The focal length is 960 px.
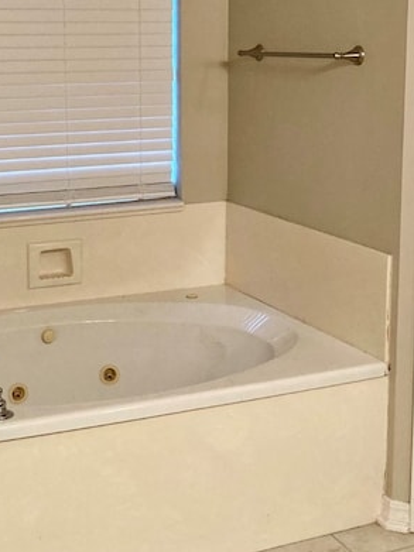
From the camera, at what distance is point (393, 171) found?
8.94ft

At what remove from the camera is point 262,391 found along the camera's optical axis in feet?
8.89

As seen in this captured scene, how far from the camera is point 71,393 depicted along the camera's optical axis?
3268 millimetres

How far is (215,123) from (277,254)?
59 cm

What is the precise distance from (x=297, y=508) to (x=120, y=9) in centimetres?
175

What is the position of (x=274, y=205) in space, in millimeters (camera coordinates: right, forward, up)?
(235, 3331, 246)

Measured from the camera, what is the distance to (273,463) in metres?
2.78

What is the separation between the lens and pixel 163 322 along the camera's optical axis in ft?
11.0

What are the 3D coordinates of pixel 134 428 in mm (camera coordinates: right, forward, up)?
(-190, 2562, -396)

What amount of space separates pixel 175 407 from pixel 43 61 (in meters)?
1.31

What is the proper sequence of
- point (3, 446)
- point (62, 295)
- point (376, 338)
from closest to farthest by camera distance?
point (3, 446) < point (376, 338) < point (62, 295)

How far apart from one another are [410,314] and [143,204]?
3.74 ft

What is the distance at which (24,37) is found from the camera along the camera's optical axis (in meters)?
3.14

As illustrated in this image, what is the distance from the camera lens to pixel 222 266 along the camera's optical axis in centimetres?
367

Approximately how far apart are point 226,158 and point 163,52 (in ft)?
1.56

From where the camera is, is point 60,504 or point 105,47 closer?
point 60,504

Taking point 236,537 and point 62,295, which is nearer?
point 236,537

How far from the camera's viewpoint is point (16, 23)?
3.11 meters

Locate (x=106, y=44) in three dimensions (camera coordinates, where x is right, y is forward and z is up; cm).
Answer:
(-35, 329, 81)

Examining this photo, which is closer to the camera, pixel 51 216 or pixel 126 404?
pixel 126 404

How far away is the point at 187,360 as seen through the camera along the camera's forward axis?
337cm

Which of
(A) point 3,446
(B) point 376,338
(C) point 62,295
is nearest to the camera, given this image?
(A) point 3,446

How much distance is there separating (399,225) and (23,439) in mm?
1181
